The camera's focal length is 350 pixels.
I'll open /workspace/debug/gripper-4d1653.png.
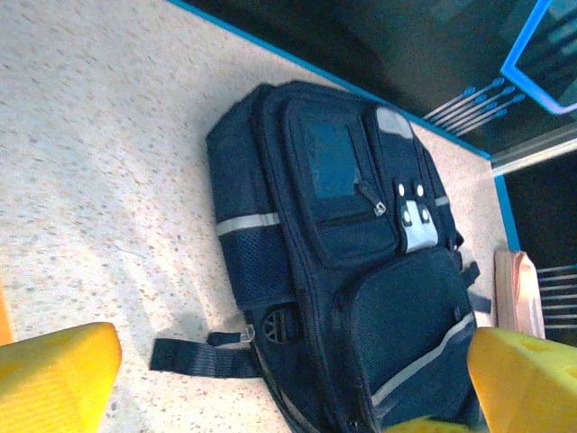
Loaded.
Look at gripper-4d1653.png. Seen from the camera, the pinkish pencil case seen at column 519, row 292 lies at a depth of 62 centimeters.
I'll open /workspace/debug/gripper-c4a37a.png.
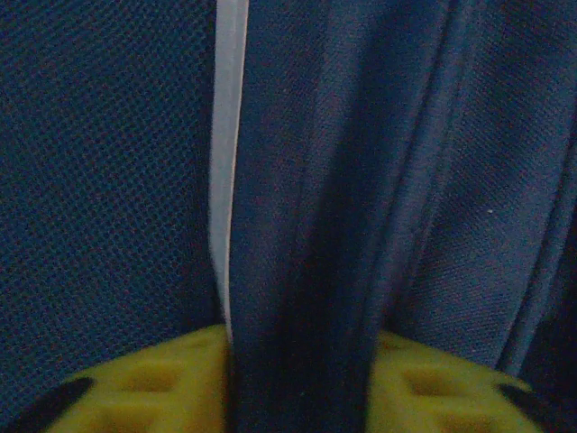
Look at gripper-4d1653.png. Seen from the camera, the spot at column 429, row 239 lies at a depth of 45 centimeters.
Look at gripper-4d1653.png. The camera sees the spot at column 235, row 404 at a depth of 31 centimeters.
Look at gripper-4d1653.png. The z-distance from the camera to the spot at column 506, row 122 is 69 centimeters.
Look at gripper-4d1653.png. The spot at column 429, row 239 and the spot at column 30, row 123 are 43 centimeters apart.
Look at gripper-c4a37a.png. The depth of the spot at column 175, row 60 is 8 centimeters.
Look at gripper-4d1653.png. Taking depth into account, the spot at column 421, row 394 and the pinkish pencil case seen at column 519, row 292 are 40 centimeters apart.
